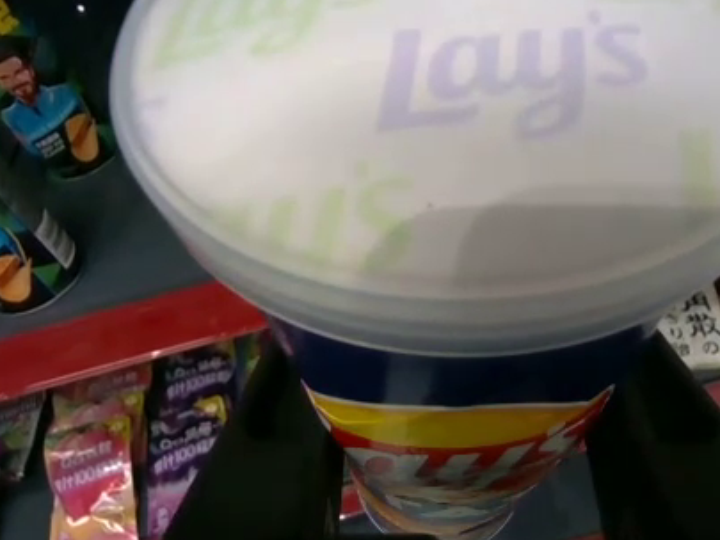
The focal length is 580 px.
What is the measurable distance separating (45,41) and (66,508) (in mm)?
575

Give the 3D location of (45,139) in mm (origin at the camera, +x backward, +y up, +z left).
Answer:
(-453, 95, 229)

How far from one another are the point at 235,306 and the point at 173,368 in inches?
20.04

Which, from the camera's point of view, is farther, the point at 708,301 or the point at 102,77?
the point at 708,301

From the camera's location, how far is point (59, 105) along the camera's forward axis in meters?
0.441

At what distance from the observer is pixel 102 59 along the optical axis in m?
0.563

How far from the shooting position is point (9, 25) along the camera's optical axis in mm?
403

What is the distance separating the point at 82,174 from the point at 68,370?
0.165 m

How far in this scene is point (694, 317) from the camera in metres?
0.691

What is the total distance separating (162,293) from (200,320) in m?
0.028

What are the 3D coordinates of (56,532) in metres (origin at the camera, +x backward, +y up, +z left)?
(-0.739, -0.324, 0.370)

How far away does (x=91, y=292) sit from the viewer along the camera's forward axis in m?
0.389

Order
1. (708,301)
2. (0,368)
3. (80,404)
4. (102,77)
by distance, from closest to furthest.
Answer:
(0,368) < (102,77) < (708,301) < (80,404)

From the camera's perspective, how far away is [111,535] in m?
0.722

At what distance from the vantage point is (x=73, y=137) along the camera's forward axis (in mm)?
457

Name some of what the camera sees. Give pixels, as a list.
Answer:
- white-lidded can (468, 224)

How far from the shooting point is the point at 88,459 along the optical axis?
75.9 centimetres
